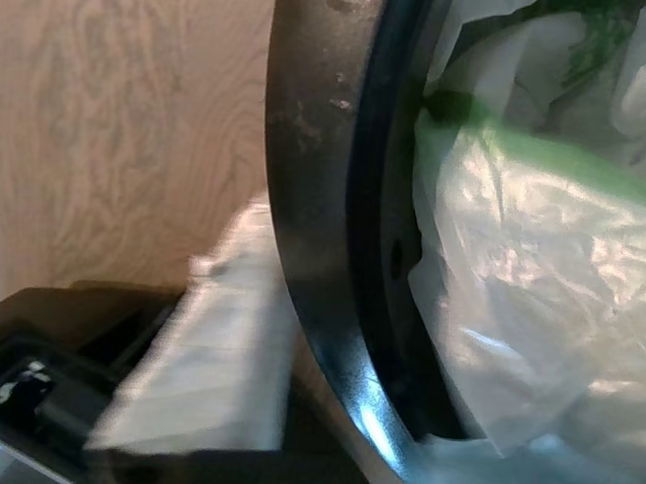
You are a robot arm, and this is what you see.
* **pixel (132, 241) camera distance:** 58 cm
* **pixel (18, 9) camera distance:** 49 cm
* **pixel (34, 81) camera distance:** 53 cm
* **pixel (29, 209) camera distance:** 62 cm
